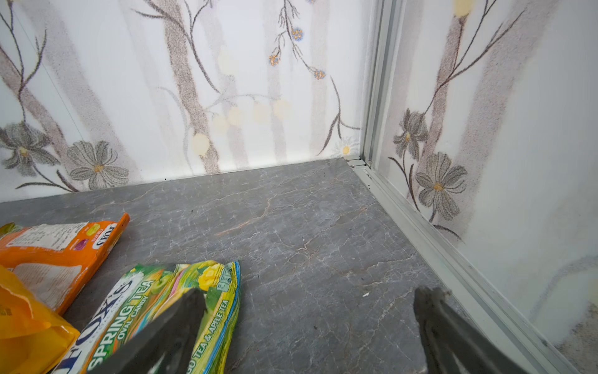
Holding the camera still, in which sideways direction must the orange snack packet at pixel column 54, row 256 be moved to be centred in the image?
right
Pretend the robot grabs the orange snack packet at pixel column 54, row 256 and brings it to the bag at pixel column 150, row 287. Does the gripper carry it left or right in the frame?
right
